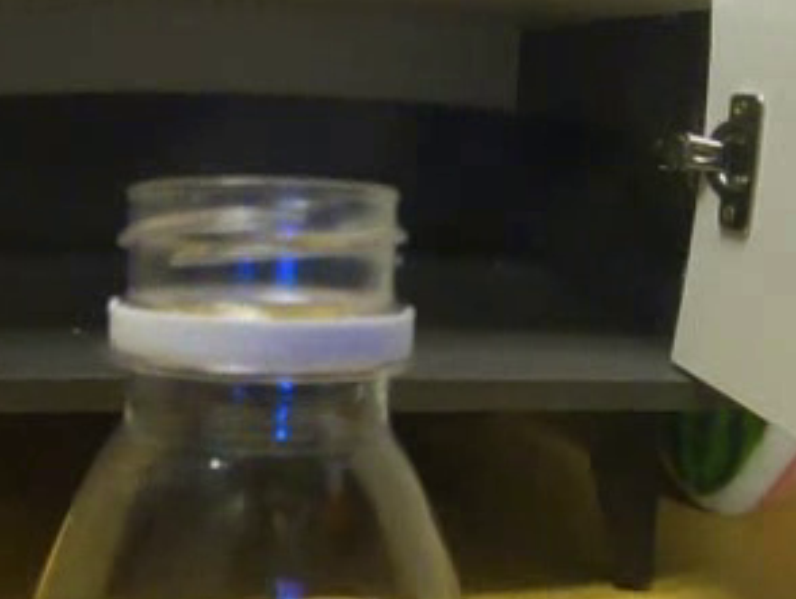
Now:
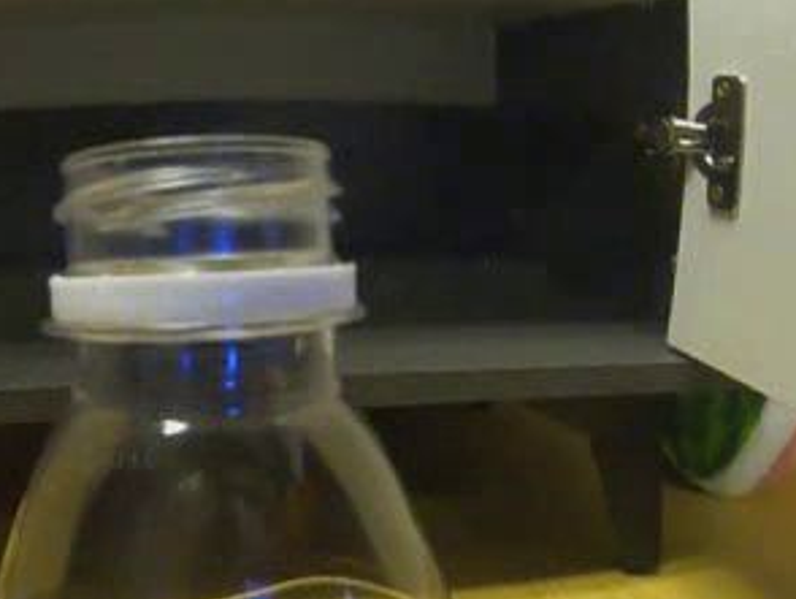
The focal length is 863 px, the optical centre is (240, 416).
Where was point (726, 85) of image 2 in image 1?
[744, 103]
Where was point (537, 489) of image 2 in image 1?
[533, 499]
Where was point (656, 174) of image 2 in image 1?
[669, 190]
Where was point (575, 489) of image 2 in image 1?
[572, 501]
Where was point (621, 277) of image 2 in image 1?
[628, 291]
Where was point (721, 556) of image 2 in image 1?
[713, 575]
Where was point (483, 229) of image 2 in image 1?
[496, 233]
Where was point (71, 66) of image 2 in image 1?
[92, 54]
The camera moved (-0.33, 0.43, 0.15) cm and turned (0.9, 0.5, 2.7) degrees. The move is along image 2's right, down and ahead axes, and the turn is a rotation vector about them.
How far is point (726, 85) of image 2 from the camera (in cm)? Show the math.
Same point in image 1: (744, 103)
Lens distortion: too large to triangulate
Estimated depth ≈ 27.1 cm
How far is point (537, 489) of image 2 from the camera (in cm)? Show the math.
Same point in image 1: (533, 499)
Lens distortion: too large to triangulate
Estimated depth ≈ 47.2 cm
